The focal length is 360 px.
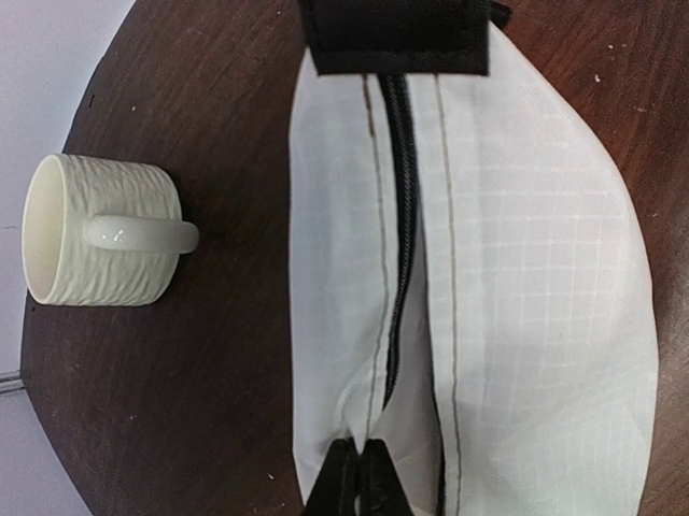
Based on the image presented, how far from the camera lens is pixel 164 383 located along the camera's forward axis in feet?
0.772

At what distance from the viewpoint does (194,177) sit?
218 millimetres

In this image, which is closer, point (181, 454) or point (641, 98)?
point (641, 98)

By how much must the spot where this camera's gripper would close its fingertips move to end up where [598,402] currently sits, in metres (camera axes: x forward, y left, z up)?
(0.011, -0.087, 0.005)

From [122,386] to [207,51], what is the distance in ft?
0.925

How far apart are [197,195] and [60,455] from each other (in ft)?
1.552

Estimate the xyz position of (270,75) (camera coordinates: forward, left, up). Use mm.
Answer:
(194, 50, 117)

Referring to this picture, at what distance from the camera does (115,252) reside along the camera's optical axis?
17.2 cm

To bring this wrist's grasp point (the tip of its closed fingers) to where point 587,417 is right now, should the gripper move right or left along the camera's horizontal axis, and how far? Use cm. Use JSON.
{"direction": "right", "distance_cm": 8.2}

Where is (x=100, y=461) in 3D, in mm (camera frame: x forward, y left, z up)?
(297, 282, -215)

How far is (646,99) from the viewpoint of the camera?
11.7 cm

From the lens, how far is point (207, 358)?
215 millimetres

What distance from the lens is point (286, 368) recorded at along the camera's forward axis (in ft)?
0.625

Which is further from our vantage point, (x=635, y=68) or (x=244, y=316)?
(x=244, y=316)

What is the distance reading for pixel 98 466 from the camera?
0.987 feet

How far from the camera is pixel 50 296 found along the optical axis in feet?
0.509

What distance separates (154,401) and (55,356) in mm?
226

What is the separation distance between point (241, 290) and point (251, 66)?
14.2 centimetres

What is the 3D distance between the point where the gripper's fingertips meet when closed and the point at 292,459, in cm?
12.1

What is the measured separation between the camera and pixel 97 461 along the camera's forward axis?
30.1 centimetres

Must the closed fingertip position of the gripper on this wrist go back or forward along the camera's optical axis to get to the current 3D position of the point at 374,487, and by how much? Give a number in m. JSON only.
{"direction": "back", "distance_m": 0.024}

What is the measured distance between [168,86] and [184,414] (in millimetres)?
248

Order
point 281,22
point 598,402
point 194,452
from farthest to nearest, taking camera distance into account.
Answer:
point 194,452 > point 281,22 > point 598,402

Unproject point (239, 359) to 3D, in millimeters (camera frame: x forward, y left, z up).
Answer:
(204, 68, -54)

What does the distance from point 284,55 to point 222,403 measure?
22.0 centimetres

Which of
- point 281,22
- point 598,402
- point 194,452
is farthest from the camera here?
point 194,452

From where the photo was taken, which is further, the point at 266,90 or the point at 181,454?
the point at 181,454
